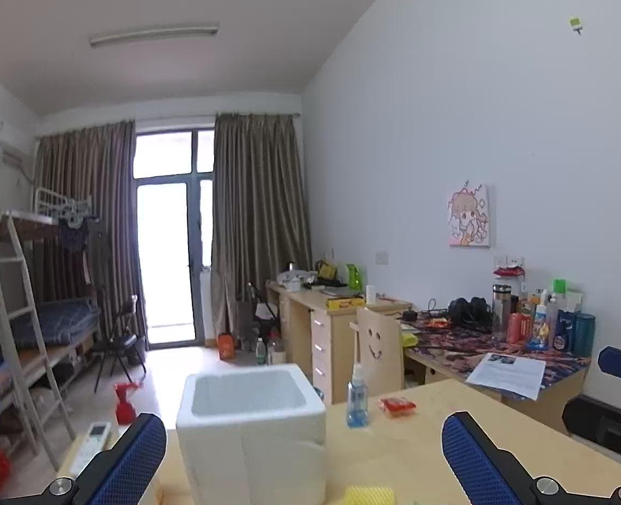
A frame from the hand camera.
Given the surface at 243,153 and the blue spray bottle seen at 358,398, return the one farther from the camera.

the surface at 243,153

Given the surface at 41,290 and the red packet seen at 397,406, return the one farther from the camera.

the surface at 41,290

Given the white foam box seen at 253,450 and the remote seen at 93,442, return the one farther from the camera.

the remote

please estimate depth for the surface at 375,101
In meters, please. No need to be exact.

around 2.38m

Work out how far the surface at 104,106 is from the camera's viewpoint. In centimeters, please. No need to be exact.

around 330cm

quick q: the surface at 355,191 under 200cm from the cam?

no

